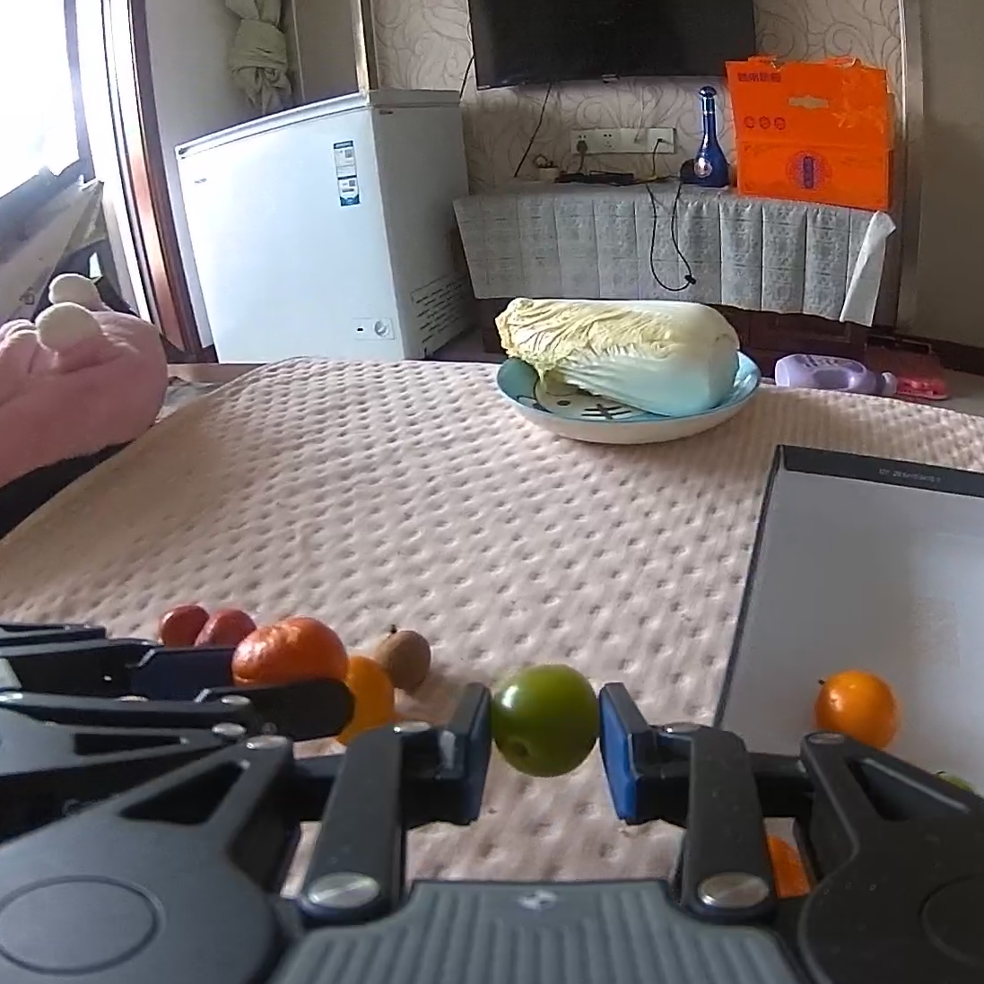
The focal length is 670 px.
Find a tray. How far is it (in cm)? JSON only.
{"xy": [941, 581], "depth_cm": 30.7}
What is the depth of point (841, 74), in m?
1.179
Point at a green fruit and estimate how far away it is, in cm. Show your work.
Position in the image: (542, 711)
Endpoints: (544, 665), (544, 776)
Span in the image = 776 − 665 = 111 px
Actual span ≈ 2.4 cm
Depth = focal length × actual span / span in the image = 670 × 2.4 / 111 = 14.5 cm
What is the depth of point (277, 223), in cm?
178.1
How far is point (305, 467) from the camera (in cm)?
47.8
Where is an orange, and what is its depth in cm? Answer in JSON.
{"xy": [856, 703], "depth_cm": 21.9}
